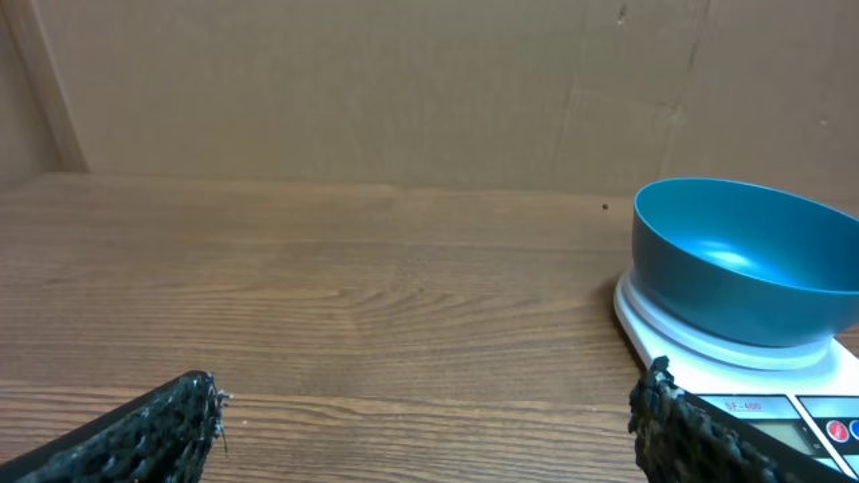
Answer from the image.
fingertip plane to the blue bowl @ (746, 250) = 27.2 centimetres
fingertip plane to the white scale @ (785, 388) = 14.6 centimetres
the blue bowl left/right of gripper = Right
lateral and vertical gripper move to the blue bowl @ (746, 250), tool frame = 28.1 centimetres right, then 10.3 centimetres down
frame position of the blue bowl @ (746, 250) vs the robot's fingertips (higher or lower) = Higher
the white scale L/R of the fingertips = Right
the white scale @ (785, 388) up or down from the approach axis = Down
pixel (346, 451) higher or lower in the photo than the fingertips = Lower
